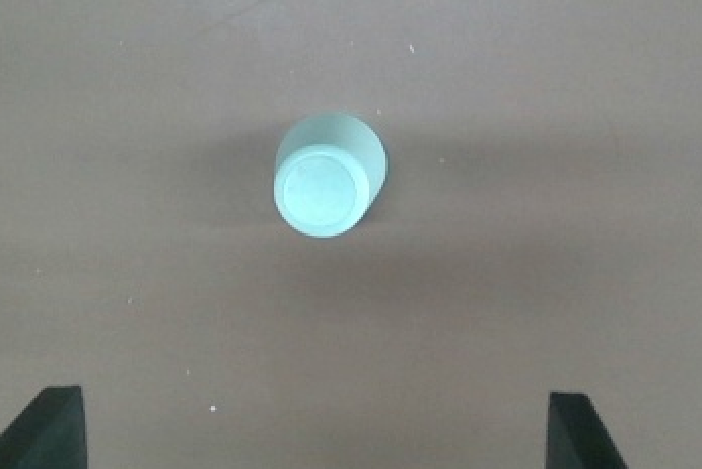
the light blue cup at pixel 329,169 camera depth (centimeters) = 46
